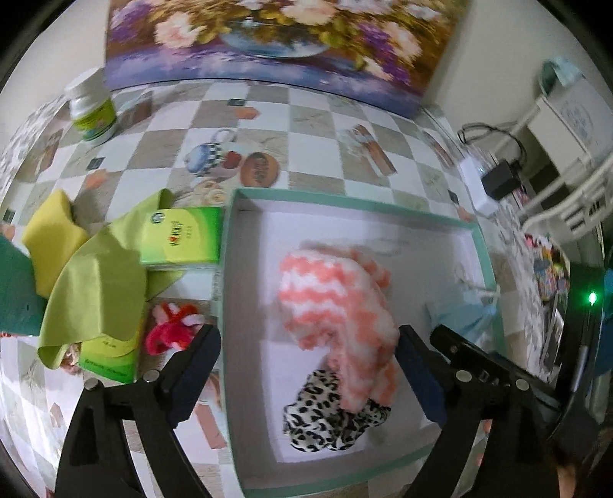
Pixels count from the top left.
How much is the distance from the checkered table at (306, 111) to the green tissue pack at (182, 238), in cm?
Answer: 24.7 centimetres
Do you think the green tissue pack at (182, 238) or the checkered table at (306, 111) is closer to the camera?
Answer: The green tissue pack
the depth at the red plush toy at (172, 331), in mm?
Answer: 135 millimetres
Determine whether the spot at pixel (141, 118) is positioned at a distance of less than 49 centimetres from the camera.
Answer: Yes
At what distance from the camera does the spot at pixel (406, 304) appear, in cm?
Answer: 20.7 centimetres
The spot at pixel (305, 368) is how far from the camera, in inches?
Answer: 6.5 inches
